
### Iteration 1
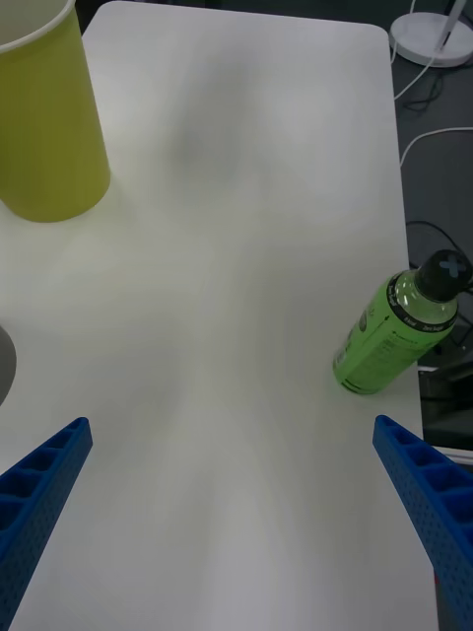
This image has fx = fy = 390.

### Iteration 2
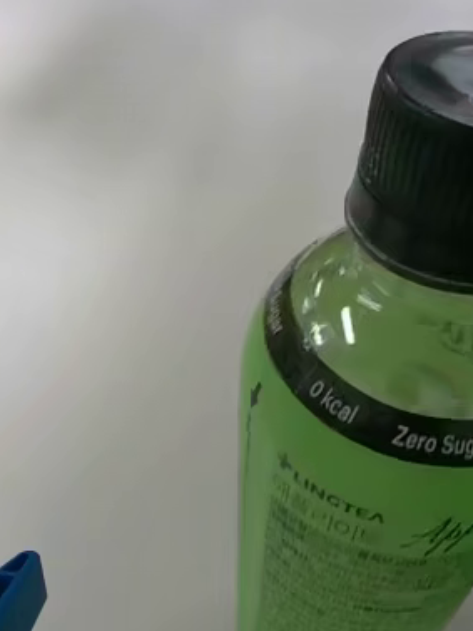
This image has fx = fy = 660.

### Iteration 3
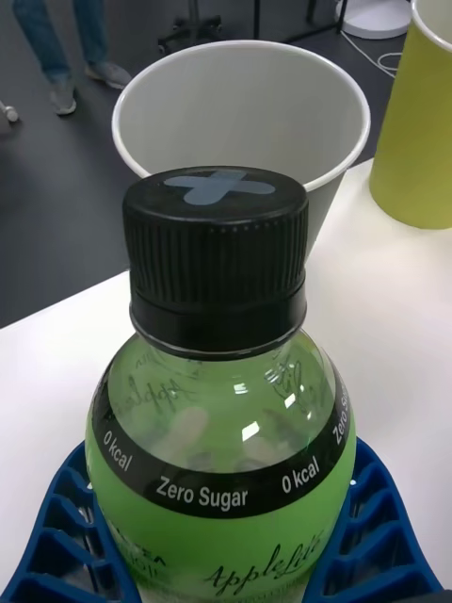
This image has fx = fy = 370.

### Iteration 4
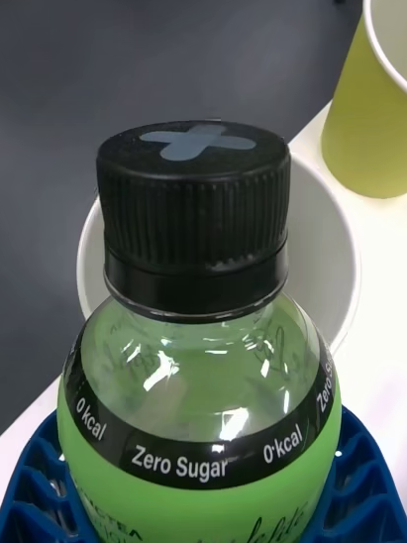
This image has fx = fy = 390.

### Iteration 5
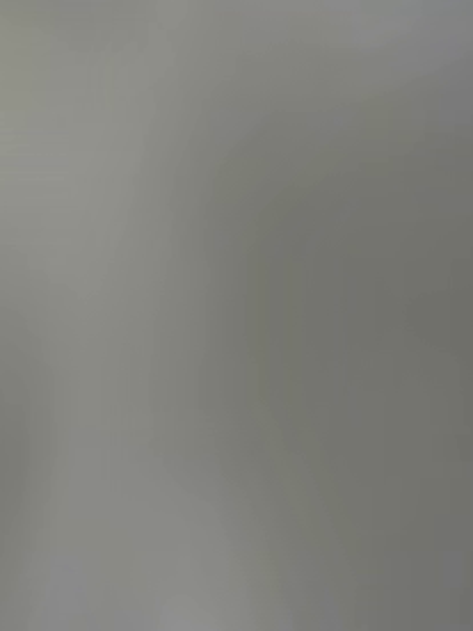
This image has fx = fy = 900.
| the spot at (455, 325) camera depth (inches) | 18.7 |
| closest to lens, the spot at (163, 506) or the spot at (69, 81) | spot at (163, 506) |
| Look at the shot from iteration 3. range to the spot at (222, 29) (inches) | 84.2 |
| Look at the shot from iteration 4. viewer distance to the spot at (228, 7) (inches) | 57.7 |
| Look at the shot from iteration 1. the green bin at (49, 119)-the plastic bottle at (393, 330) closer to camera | plastic bottle |
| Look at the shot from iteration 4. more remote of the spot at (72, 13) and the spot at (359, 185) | spot at (72, 13) |
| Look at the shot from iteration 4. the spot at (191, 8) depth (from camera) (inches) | 57.7 |
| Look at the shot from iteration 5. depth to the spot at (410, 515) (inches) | 17.1 |
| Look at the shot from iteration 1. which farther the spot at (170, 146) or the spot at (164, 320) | spot at (170, 146) |
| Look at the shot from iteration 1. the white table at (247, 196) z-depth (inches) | 22.3 |
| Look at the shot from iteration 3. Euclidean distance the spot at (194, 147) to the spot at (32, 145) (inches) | 69.4 |
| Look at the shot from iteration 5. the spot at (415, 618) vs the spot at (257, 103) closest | spot at (415, 618) |
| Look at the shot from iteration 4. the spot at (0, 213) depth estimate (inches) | 52.5 |
